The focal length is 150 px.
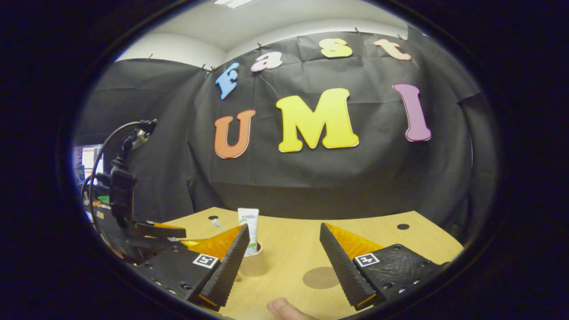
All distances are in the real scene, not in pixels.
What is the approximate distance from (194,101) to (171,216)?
1.105 meters

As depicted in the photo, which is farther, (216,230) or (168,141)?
(168,141)

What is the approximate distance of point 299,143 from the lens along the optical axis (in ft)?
2.023

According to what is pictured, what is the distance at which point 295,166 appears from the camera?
0.609 m

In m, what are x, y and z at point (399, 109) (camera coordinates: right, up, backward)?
(0.463, 0.252, -0.394)

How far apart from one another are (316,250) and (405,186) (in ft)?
1.427

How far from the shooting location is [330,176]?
540 millimetres

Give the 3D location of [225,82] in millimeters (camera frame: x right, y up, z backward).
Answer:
(-472, 727, -872)

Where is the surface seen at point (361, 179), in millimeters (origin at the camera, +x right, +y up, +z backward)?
(293, -70, -488)

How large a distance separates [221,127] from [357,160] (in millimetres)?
815

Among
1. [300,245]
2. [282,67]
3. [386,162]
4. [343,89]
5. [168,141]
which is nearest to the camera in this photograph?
[300,245]

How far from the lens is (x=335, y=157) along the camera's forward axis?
0.539 m

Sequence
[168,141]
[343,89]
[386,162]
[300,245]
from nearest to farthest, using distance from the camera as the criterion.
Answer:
1. [300,245]
2. [386,162]
3. [343,89]
4. [168,141]

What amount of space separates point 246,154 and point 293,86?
48.9cm

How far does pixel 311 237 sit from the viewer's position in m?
0.417

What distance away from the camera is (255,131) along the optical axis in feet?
2.375

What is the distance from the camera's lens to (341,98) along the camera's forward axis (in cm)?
53.4

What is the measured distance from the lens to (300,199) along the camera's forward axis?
587 mm

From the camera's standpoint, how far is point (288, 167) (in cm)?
62.2

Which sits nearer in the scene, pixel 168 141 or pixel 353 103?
pixel 353 103

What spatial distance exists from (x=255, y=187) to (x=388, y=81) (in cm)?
87.6

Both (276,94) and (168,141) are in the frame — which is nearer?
(276,94)

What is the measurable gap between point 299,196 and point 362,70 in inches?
30.36
